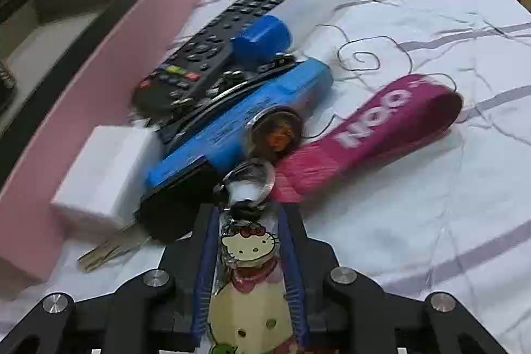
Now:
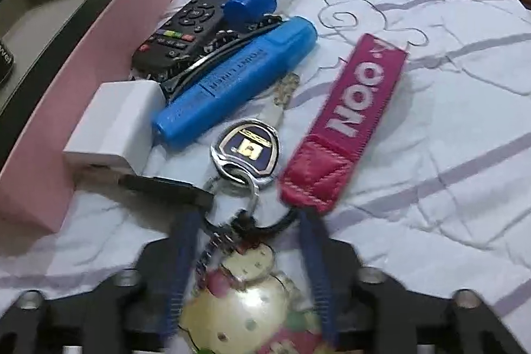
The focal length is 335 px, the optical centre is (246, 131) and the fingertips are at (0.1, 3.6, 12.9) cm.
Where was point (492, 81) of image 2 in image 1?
[524, 139]
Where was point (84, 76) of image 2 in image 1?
[82, 111]
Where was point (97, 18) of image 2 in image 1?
[98, 47]
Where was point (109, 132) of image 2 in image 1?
[99, 186]
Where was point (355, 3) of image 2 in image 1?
[377, 41]
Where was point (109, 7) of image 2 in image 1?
[111, 35]
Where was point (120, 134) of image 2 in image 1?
[111, 190]
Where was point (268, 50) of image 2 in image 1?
[277, 99]
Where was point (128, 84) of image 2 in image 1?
[123, 130]
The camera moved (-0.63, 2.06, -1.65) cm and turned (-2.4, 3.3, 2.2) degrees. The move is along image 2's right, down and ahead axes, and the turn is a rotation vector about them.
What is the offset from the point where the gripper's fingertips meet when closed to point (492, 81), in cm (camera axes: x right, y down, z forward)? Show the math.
In image 1: (524, 139)
Lens distortion: too large to triangulate
Depth ≈ 14.4 cm
Right of the camera ≈ 13.3 cm
Down from the camera ≈ -2.7 cm
From the fingertips = (right, down, depth) - fingertips = (13.3, -2.7, 14.4) - (0.1, 3.6, 12.9) = (13.2, -6.3, 1.5) cm
Between the fingers? no
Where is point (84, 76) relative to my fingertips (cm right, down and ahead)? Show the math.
In image 1: (82, 111)
Lens distortion: too large to triangulate
Depth ≈ 16.4 cm
Right of the camera ≈ -8.8 cm
Down from the camera ≈ -3.0 cm
From the fingertips = (right, down, depth) - fingertips = (-8.8, -3.0, 16.4) - (0.1, 3.6, 12.9) = (-8.9, -6.6, 3.5) cm
Between the fingers? no
